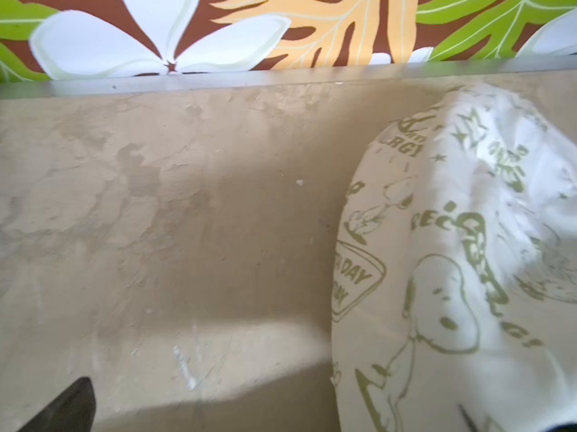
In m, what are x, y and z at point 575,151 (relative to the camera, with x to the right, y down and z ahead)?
(0.203, -0.043, 0.253)

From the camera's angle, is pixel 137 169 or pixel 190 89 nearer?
pixel 137 169

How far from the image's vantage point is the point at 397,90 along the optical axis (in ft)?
1.015

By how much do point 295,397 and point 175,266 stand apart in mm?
111

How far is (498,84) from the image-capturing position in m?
0.338

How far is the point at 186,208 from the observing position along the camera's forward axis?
0.218m

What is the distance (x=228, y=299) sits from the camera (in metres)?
0.199

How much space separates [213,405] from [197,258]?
0.087 m

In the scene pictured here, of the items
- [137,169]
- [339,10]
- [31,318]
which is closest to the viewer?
[31,318]

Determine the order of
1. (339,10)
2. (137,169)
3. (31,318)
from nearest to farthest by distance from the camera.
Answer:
(31,318) → (137,169) → (339,10)

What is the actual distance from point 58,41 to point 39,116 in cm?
6.7

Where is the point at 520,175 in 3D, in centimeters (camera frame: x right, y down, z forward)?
(14.8, -2.5, 22.4)

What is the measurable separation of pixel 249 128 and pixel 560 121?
29.9 cm

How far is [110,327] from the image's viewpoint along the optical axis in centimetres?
17.6

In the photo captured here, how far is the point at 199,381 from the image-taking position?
0.578ft

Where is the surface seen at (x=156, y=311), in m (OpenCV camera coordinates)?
(-0.088, 0.059, 0.186)

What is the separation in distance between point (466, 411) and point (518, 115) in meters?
0.208

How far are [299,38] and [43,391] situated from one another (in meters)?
0.331

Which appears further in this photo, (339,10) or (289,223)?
(339,10)

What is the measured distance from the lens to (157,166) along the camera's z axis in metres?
0.226

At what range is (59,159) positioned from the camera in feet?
0.693

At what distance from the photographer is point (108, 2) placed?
0.224m
